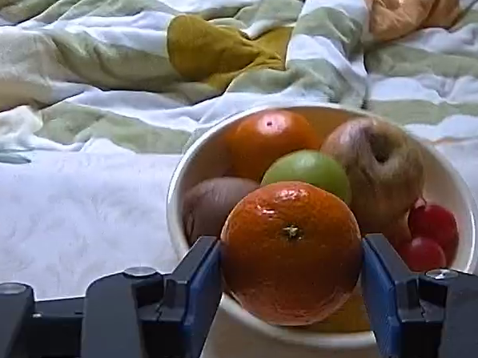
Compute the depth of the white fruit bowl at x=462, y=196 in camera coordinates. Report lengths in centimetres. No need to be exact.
39 centimetres

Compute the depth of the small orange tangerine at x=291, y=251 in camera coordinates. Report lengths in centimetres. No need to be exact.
13 centimetres

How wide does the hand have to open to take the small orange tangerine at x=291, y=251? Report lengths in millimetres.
32 millimetres

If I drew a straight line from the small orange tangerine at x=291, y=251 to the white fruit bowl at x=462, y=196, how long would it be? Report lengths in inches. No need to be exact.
11 inches

